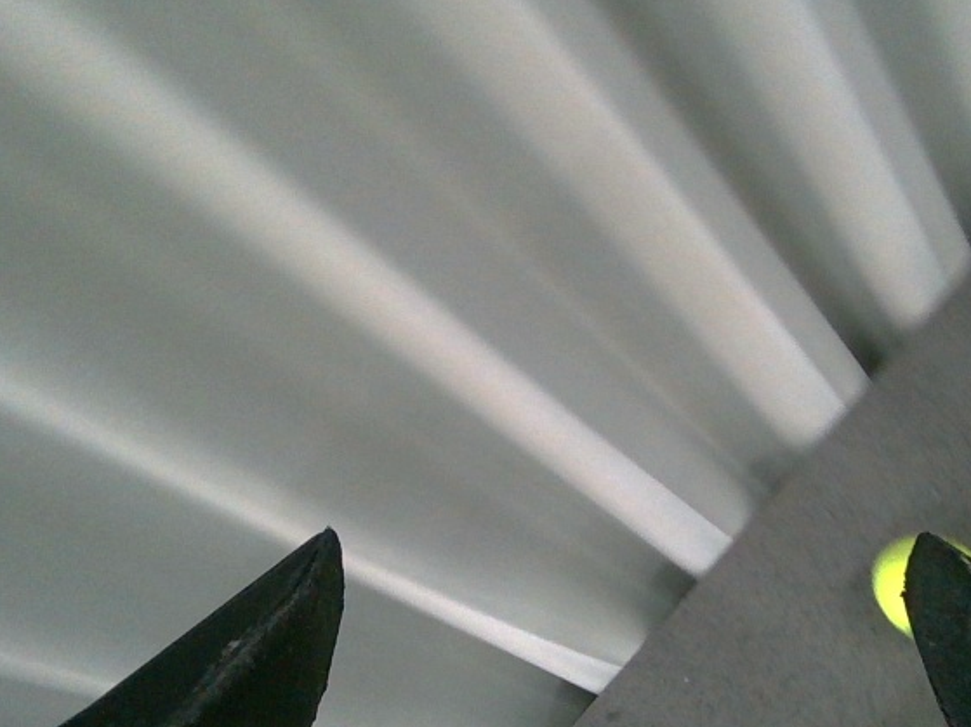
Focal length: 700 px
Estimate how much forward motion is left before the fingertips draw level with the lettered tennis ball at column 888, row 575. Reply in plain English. Roughly 26.7 cm.
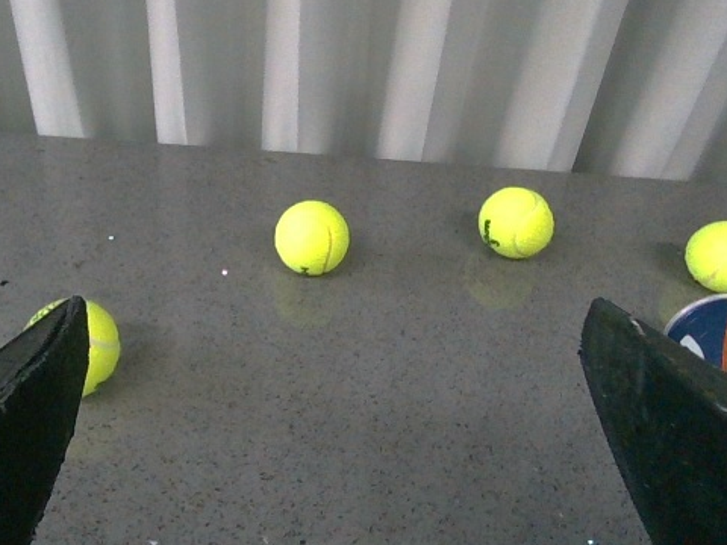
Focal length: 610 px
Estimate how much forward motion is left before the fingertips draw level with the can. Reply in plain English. Roughly 21.0 cm.
